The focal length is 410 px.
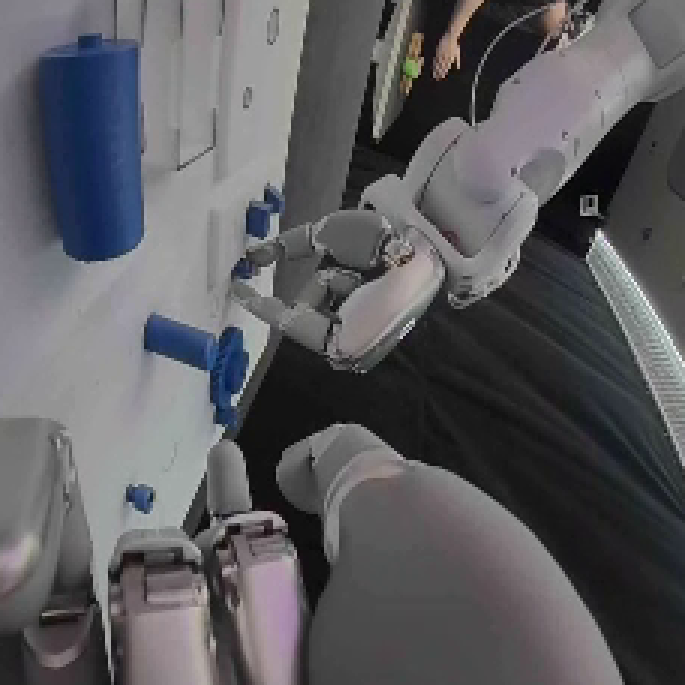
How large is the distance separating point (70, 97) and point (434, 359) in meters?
1.311

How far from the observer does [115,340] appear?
0.578ft

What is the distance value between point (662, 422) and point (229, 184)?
2.215m

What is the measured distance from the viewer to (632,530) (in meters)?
1.066

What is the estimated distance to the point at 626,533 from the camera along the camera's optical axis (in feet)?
3.427

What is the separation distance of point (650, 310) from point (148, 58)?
9.464ft

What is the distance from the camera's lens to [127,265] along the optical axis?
0.186m

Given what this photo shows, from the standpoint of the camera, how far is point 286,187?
0.480 metres

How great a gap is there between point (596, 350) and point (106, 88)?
2295mm

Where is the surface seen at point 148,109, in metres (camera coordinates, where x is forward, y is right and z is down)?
(0.159, -0.080, -0.085)

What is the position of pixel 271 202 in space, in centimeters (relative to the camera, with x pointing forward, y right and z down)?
(36.0, -6.1, -10.1)

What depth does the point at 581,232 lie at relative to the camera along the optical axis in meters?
3.350

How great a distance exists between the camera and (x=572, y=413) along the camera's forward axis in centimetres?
141.1

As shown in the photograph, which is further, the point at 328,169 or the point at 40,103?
the point at 328,169

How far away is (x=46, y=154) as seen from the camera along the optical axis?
121 millimetres

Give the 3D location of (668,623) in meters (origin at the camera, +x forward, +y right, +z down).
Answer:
(0.839, 0.992, 0.590)

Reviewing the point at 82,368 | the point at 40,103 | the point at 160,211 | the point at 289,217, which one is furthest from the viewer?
the point at 289,217

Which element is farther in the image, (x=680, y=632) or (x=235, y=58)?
(x=680, y=632)

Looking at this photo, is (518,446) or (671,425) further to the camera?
(671,425)

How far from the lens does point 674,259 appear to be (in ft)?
6.805

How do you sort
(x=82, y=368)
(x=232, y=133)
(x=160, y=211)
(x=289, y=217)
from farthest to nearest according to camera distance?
(x=289, y=217) → (x=232, y=133) → (x=160, y=211) → (x=82, y=368)

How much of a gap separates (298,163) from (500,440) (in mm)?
940

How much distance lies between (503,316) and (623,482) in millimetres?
773
